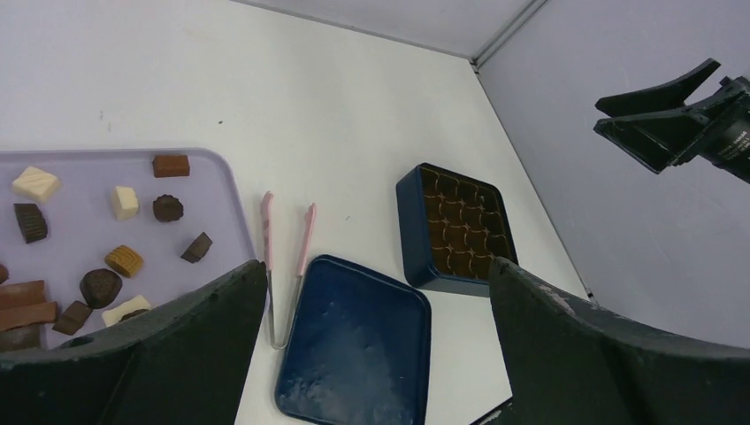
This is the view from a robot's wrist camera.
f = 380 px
To keep a napkin apart from the chocolate at column 100, row 285, which side of the photo, right or left, should it be placed on?

right

If the column index for the chocolate at column 100, row 285 were accidentally copied from the blue lid at column 355, row 367, would it be too small or too large, with columns numbered left to right?

too large

Which direction, right or left, would you tug the lilac tray at column 56, row 260 to get it nearer the middle of the image?

right

